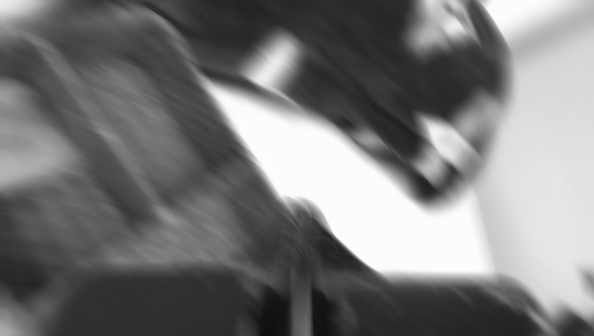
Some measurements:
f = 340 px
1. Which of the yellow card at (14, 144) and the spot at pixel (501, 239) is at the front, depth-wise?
The yellow card at (14, 144).
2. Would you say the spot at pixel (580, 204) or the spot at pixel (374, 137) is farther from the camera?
The spot at pixel (580, 204).
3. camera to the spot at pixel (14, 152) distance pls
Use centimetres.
~22.4 centimetres.
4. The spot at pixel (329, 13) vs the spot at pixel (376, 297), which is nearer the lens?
The spot at pixel (376, 297).
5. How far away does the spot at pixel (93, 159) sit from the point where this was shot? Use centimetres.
~26.2 centimetres.
